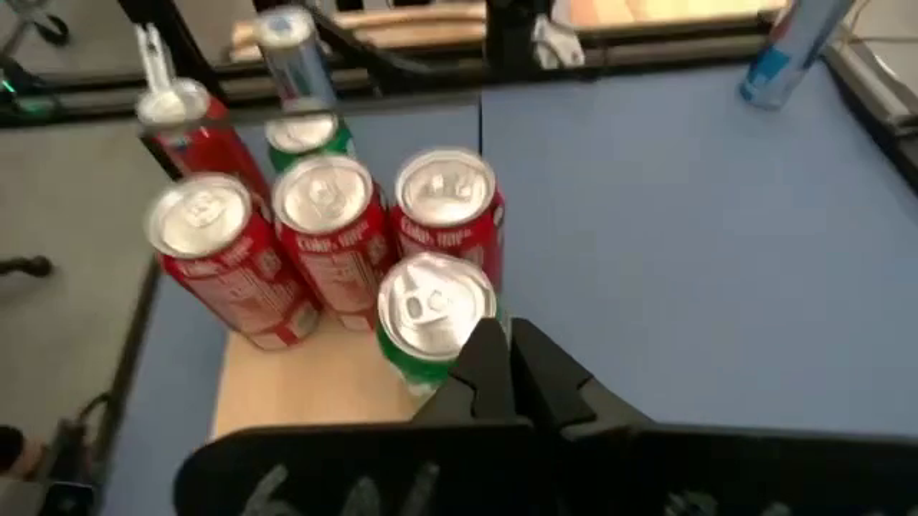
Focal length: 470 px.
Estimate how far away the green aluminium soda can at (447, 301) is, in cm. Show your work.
Actual span: about 6.0 cm
Edge pixels: (383, 354), (483, 272)
Apparent span = sqrt((483 - 383)^2 + (354 - 272)^2) = 129 px
Distance = focal length * actual span / apparent span = 470 * 6.0 / 129 = 21.9 cm
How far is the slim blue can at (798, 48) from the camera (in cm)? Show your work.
Actual span: about 4.9 cm
Edge pixels: (772, 32), (814, 59)
Apparent span = sqrt((814 - 772)^2 + (59 - 32)^2) = 50 px
Distance = focal length * actual span / apparent span = 470 * 4.9 / 50 = 46.1 cm
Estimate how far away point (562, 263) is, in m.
0.419
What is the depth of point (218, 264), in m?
0.243
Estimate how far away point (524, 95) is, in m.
0.539
